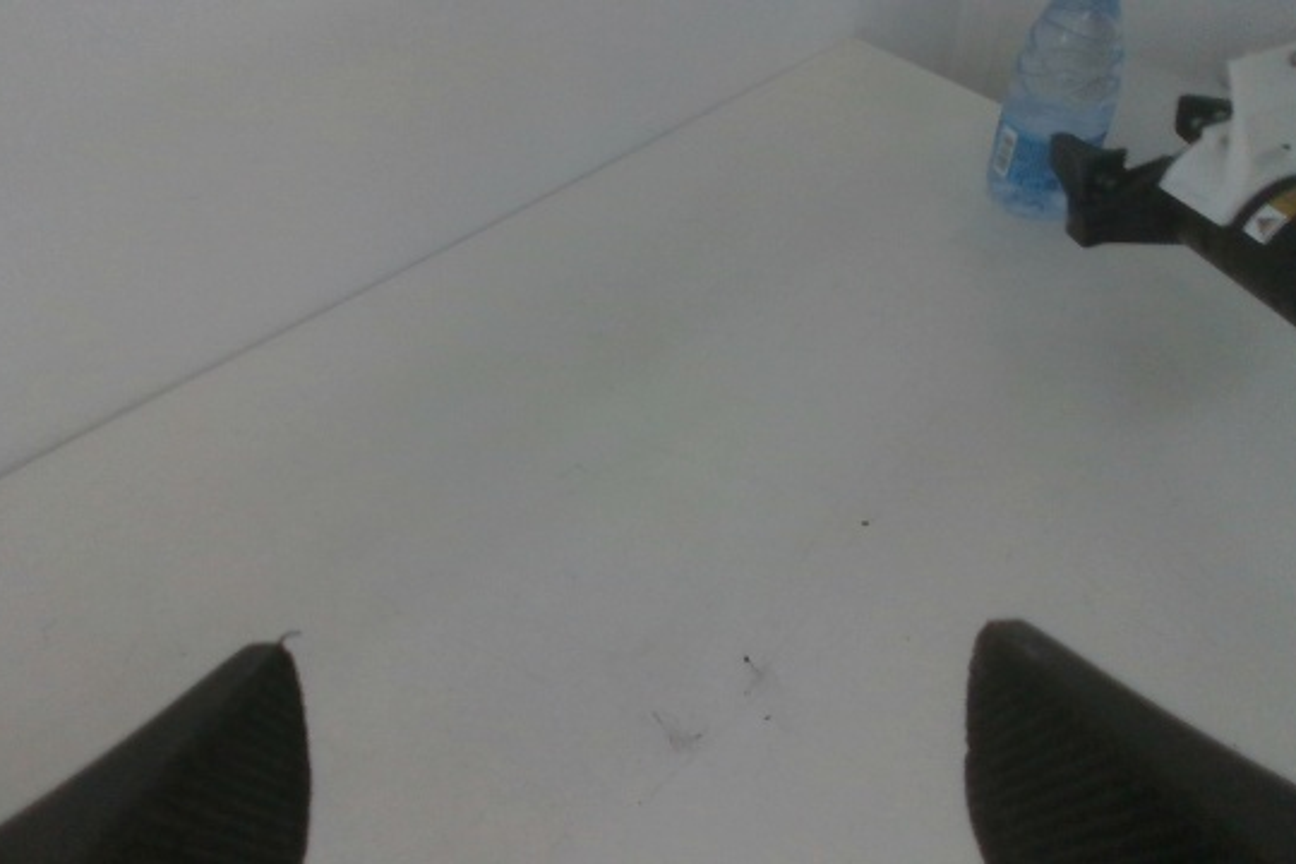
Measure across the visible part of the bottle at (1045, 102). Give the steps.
True size ≈ 6.0 cm
Opposite edges: (1009, 93), (1109, 118)
Size in pixels = √((1109 - 1009)² + (118 - 93)²) = 103 px
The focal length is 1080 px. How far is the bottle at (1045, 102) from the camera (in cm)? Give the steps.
Depth = focal length · true size / size in pixels = 1080 · 6.0 / 103 = 62.9 cm
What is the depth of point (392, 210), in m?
0.677
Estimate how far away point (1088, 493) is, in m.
0.553
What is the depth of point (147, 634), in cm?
54.0
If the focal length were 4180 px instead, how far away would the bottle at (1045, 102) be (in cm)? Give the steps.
Depth = focal length · true size / size in pixels = 4180 · 6.0 / 103 = 243.5 cm
